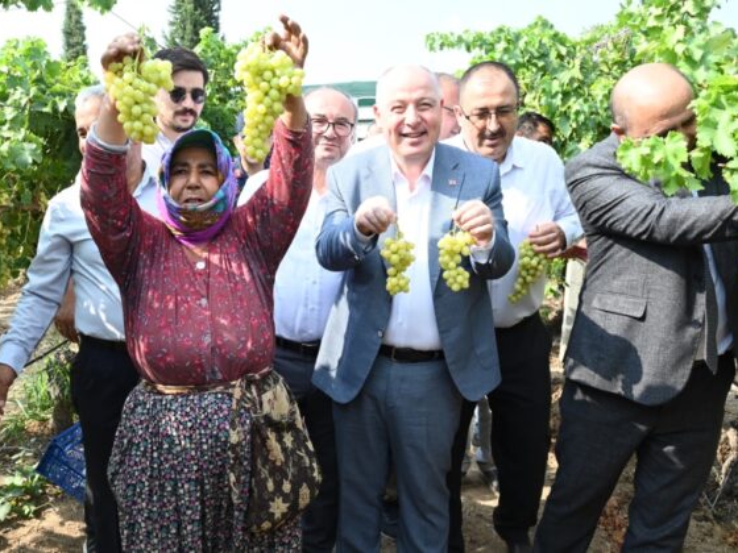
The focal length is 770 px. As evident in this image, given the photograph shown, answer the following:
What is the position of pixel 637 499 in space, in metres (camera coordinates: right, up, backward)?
(0.96, -0.80, -2.75)

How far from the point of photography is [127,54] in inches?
70.7

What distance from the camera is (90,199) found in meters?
2.06

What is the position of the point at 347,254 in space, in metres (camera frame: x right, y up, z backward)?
(-0.07, 0.07, -2.53)

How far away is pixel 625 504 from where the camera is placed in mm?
4229

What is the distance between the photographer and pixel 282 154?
2189 millimetres

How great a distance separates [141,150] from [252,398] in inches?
53.2

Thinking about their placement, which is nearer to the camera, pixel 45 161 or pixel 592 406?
pixel 592 406

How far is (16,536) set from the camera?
3853 millimetres

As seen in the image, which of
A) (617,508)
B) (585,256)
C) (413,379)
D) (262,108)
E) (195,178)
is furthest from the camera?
(617,508)

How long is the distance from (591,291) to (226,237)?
4.31 ft

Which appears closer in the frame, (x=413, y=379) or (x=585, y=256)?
(x=413, y=379)

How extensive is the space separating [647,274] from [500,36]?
5.87 meters

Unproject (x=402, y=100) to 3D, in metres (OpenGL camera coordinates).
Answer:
(0.12, 0.61, -2.65)

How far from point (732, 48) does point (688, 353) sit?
976mm

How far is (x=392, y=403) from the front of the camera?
8.90ft

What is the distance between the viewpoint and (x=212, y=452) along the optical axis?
7.15ft

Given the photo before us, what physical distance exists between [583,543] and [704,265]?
113 cm

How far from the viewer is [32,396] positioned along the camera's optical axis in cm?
564

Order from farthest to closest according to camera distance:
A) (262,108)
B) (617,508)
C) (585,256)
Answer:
(617,508), (585,256), (262,108)

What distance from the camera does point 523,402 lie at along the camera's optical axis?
333 cm

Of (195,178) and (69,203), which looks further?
(69,203)

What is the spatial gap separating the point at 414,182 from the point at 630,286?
0.84 metres
